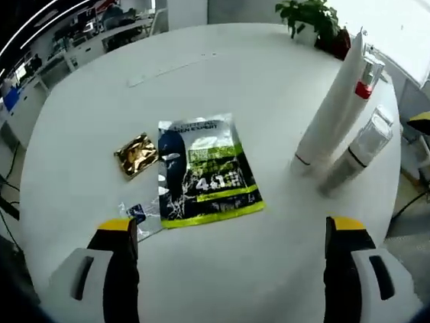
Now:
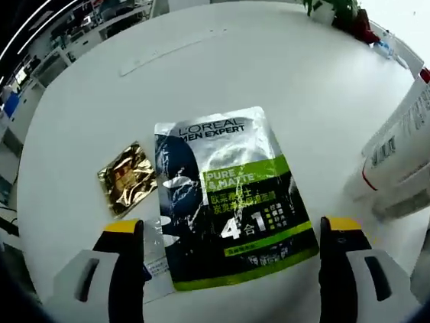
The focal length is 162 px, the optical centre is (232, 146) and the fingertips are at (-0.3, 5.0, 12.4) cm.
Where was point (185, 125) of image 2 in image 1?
[179, 123]
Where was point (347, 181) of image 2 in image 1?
[290, 162]
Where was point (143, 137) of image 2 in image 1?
[149, 130]
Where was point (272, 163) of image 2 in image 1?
[232, 147]
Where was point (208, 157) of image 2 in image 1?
[192, 142]
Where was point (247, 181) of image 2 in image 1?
[215, 157]
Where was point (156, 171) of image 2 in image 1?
[158, 150]
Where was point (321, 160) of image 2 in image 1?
[269, 148]
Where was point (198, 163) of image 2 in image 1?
[186, 145]
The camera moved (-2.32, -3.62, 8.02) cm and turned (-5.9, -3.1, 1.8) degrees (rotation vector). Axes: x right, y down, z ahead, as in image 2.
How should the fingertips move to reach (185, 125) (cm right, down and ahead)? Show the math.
Same point in image 1: (179, 123)
Lens distortion: small
Corrected for the turn = (179, 123) rotated by (5.9, 3.1, -1.8) degrees = (187, 108)
Shift in y = 108 - 125 = -17 px
Pixels from centre = 108 - 146 = -38 px
Depth = (focal length * move down - pixels from centre * move ahead) / shift = (162 * (-3.62) - (-38) * 8.02) / (-17) = (-586.44 - (-304.76)) / (-17) = -281.68 / (-17) = 16.6 cm
Right of the camera = (x - centre x) * depth / focal length = (185 - 232) * 16.6 / 162 = -4.8 cm
Down from the camera = (y - centre y) * depth / focal length = (125 - 146) * 16.6 / 162 = -2.2 cm
Offset = (right, down, depth) - fingertips = (-4.8, -2.2, 16.6) - (-0.3, 5.0, 12.4) = (-4.5, -7.2, 4.2) cm
Between the fingers? no
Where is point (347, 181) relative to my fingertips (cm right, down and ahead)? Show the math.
Same point in image 1: (290, 162)
Lens distortion: too large to triangulate
Depth ≈ 13.1 cm
Right of the camera ≈ 11.6 cm
Down from the camera ≈ 3.6 cm
Offset = (right, down, depth) - fingertips = (11.6, 3.6, 13.1) - (-0.3, 5.0, 12.4) = (11.9, -1.4, 0.7) cm
Between the fingers? no
